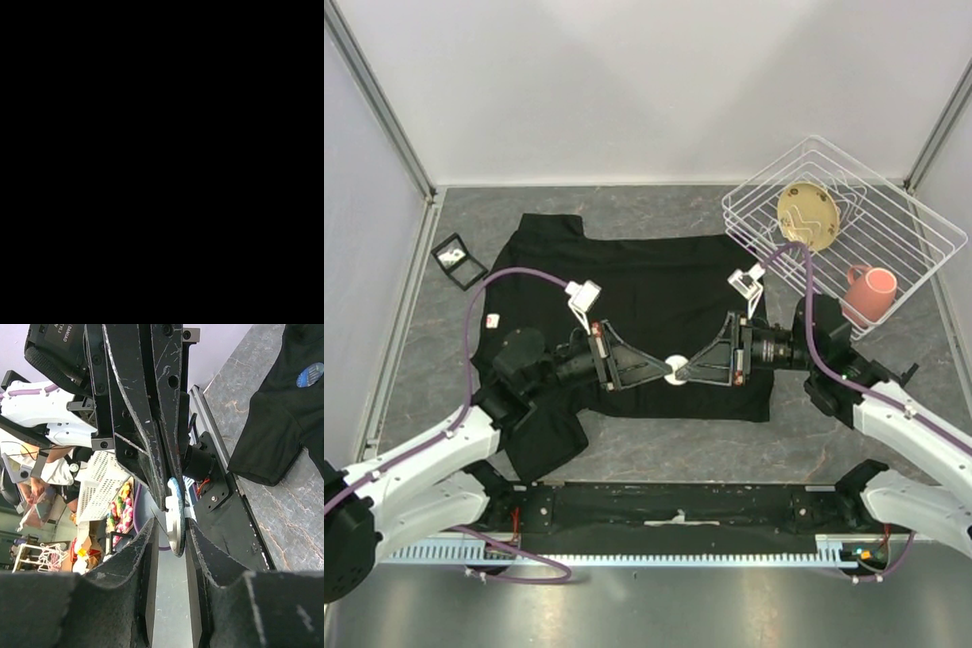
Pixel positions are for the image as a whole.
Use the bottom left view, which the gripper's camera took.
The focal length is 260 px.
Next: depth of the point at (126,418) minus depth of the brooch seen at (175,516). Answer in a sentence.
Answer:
Relative to the camera, the point at (126,418) is deeper than the brooch seen at (175,516) by 6.0cm.
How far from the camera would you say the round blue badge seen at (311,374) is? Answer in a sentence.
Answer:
Measured from the camera, the round blue badge seen at (311,374) is 38.2cm away.
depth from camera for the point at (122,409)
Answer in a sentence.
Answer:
The depth of the point at (122,409) is 19.2cm.
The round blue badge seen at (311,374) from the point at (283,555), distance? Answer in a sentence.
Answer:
The distance separating the round blue badge seen at (311,374) and the point at (283,555) is roughly 27.1cm.
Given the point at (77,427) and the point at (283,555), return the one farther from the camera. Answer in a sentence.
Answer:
Of the point at (77,427) and the point at (283,555), the more distant from the viewpoint is the point at (77,427).
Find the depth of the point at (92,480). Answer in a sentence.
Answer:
As far as I can tell, the point at (92,480) is 114.1cm from the camera.
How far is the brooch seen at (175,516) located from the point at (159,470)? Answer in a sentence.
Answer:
The Euclidean distance from the brooch seen at (175,516) to the point at (159,470) measures 3.2cm.
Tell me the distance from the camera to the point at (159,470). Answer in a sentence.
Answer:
The depth of the point at (159,470) is 15.4cm.
